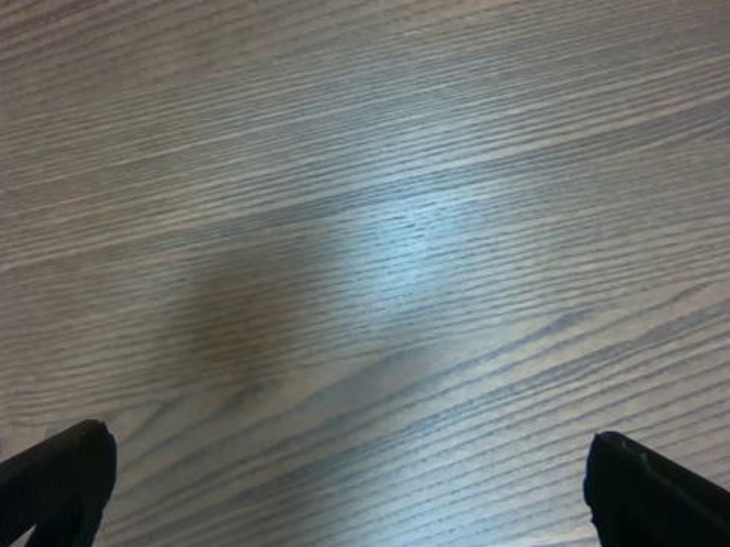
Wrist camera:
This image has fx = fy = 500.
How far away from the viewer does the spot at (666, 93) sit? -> Roughly 282mm from the viewpoint.
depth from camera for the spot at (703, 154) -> I'd estimate 283mm.
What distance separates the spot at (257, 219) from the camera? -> Around 272mm.
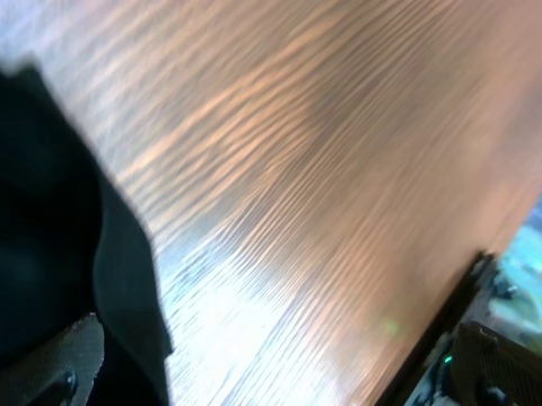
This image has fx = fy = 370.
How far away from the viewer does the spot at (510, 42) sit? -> Roughly 414mm from the viewpoint.
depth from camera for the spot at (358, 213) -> I'd estimate 324mm.
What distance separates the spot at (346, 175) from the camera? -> Around 306mm.
